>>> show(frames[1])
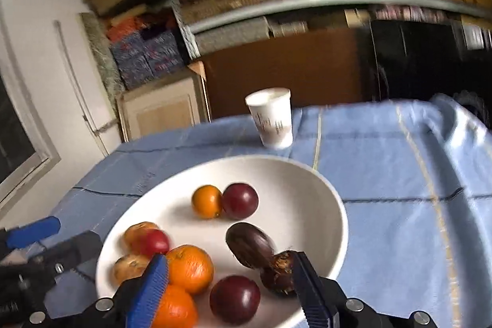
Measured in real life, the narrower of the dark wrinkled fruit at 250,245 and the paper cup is the dark wrinkled fruit.
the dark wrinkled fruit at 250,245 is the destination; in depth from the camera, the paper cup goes closer
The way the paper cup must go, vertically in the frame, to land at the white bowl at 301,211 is down.
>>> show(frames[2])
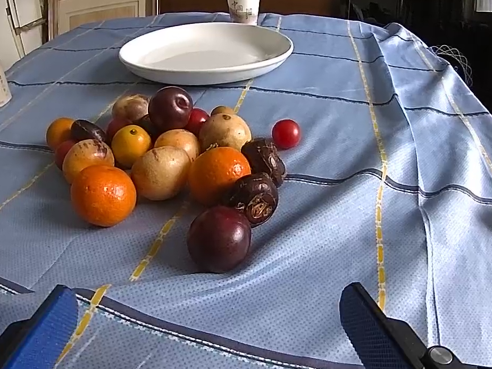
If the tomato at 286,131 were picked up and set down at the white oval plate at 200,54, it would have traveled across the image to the left.
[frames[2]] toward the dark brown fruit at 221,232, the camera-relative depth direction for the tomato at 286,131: closer
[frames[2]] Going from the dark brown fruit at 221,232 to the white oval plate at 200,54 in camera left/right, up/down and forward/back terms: 2.2 cm to the left, 24.9 cm up and 31.1 cm forward.
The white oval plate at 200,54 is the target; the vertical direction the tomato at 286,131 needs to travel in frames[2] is up.
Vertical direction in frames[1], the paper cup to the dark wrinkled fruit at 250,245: down.
